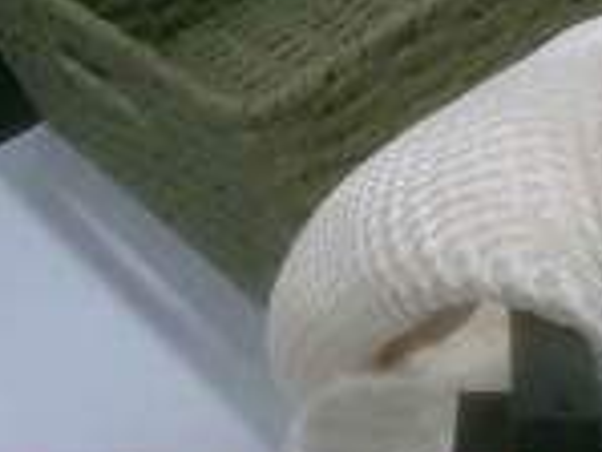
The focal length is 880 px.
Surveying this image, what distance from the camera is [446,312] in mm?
108

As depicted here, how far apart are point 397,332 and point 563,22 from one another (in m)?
0.22

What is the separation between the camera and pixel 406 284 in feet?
0.34

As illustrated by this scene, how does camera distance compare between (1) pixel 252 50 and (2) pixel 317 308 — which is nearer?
(2) pixel 317 308

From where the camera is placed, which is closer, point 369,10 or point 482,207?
point 482,207

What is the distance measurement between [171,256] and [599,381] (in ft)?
1.04

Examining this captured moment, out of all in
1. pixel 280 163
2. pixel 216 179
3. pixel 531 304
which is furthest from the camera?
pixel 216 179

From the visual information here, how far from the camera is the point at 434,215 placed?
10.6 centimetres

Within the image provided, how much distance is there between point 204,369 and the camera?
1.119 ft

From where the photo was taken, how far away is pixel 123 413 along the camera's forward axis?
1.112 ft

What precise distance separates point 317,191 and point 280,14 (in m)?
0.25

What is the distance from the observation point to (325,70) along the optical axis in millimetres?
251

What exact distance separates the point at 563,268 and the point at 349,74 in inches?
6.81

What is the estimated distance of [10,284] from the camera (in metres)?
0.41

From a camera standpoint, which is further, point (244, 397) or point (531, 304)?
point (244, 397)

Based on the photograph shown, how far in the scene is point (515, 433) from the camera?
7.6 centimetres

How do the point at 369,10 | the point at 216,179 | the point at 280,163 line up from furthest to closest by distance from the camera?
the point at 369,10 → the point at 216,179 → the point at 280,163

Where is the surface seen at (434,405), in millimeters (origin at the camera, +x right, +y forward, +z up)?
(17, 113, -23)

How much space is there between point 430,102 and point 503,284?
193 mm

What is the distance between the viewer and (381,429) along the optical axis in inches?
4.60

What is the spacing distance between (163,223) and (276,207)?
0.15 meters

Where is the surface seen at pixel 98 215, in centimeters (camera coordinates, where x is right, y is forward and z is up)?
(-8.6, 42.2, 0.4)

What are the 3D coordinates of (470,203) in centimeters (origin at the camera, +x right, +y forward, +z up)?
(2.1, 10.6, 0.3)
